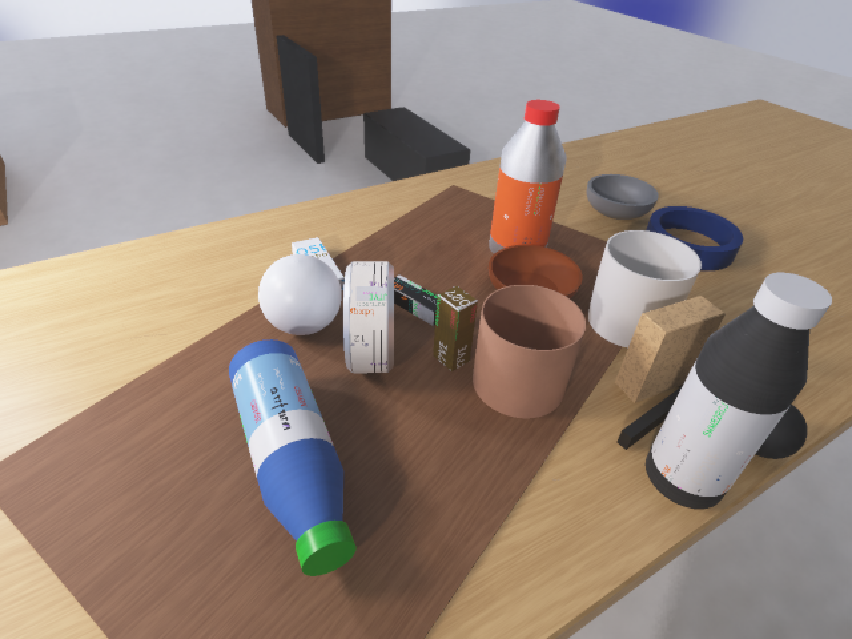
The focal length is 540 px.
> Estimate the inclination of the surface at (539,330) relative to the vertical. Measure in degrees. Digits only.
0
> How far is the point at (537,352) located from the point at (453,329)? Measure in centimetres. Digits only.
7.4
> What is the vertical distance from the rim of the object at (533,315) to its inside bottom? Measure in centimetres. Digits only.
6.1
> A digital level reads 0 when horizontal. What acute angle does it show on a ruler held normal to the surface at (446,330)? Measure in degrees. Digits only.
0
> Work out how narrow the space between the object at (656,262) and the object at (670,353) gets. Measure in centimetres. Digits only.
1.6
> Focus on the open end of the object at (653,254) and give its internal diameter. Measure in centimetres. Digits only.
7.2
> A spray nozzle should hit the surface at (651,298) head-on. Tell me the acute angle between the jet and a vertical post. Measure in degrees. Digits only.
89
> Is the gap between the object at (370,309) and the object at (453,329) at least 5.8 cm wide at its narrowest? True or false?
False.
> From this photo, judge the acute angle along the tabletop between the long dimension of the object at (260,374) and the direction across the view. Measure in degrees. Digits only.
65
